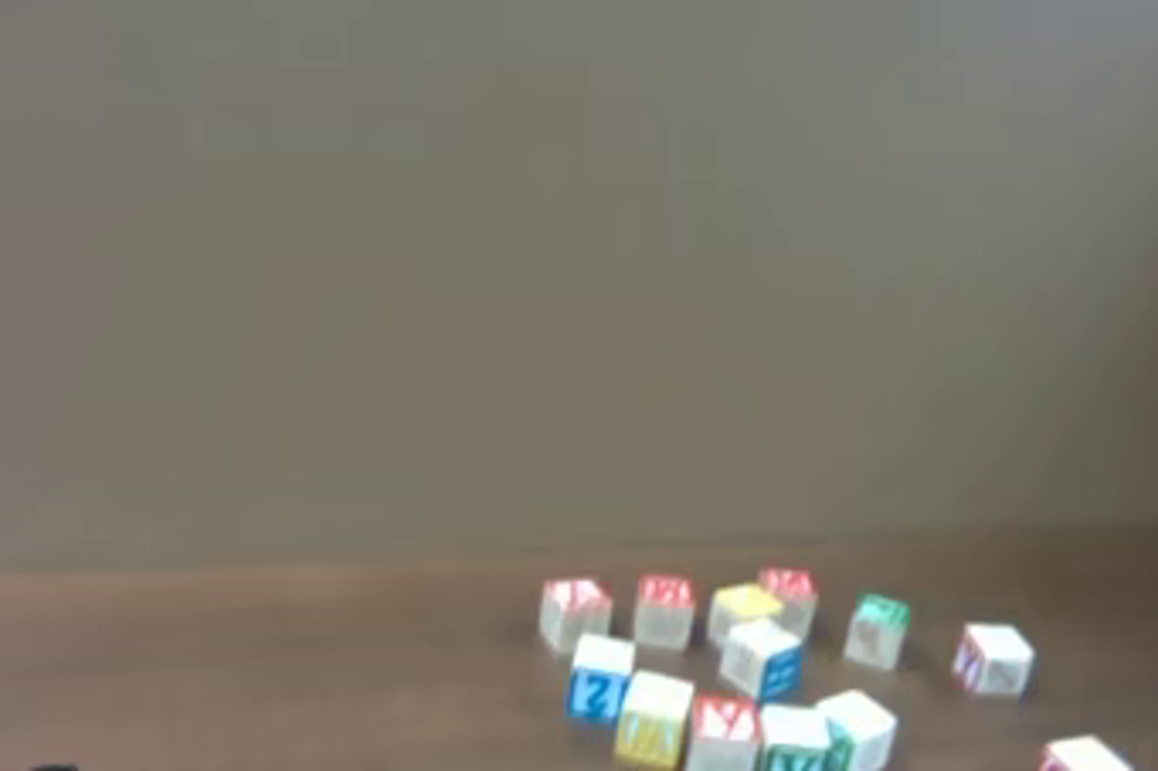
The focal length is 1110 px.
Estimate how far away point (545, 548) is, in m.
0.710
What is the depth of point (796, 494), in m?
0.773
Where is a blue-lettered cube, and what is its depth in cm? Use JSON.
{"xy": [762, 653], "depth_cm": 58.0}
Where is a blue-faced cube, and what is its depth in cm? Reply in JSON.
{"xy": [606, 657], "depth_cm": 55.2}
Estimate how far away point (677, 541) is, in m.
0.748
